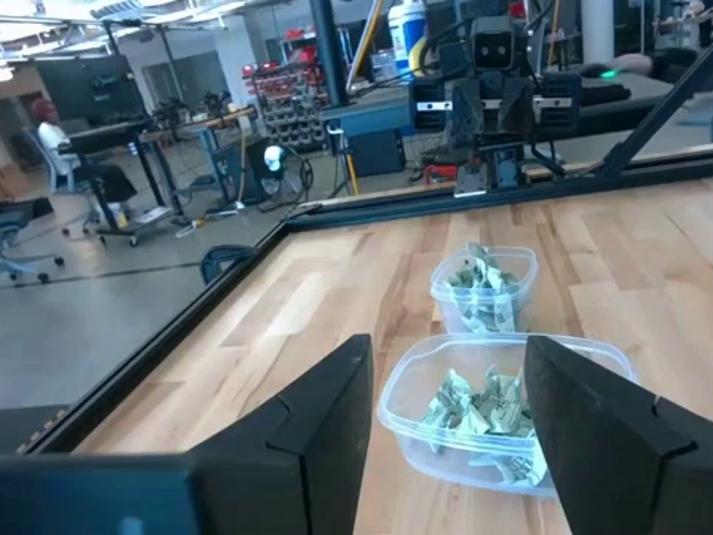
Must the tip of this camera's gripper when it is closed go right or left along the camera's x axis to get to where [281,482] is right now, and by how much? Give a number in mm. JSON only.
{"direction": "left", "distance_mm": 30}

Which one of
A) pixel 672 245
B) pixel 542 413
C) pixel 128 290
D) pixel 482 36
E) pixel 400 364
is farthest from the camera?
pixel 128 290

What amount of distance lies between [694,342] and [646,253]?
10.8cm

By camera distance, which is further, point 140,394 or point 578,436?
point 140,394

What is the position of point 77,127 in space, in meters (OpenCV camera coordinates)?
(-1.841, -0.936, 3.400)

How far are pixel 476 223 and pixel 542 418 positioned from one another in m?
0.402

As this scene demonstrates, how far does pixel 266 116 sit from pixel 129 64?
1.038m

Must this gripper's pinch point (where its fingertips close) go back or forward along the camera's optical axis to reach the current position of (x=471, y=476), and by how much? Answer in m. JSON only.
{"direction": "forward", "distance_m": 0.122}

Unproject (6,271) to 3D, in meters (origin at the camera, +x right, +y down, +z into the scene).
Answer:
(-2.235, 0.024, 3.321)

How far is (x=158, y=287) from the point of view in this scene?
8.345ft

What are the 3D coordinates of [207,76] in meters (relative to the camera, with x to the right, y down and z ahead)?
(-1.074, -1.391, 3.634)

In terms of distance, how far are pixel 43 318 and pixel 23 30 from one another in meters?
2.251

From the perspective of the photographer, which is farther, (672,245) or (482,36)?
(482,36)

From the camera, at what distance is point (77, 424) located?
1.155 feet

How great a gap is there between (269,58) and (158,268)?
5.615 ft

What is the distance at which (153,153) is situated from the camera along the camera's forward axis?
3.611 metres

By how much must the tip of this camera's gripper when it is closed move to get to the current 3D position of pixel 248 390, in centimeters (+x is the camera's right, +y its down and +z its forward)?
(-9.5, 6.4, 23.2)

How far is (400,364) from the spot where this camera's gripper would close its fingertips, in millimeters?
189

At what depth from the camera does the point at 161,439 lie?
1.047 feet

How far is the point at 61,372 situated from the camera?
80.69 inches

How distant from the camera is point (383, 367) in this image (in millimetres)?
322

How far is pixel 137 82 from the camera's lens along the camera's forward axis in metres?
3.597

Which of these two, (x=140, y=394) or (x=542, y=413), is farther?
(x=140, y=394)

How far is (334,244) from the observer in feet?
1.676

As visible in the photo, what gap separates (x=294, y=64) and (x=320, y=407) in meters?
3.545

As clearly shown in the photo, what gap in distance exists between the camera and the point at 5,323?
8.636ft

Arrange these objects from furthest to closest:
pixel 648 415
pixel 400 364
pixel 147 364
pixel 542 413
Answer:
pixel 147 364
pixel 400 364
pixel 542 413
pixel 648 415
